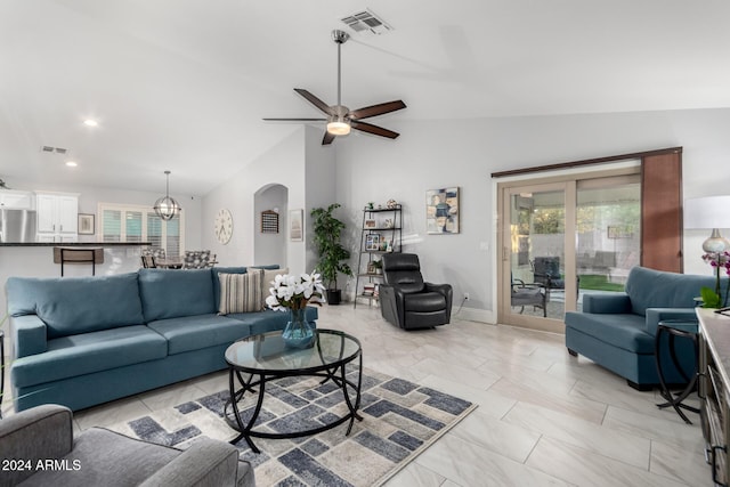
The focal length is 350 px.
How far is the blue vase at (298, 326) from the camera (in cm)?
255.5
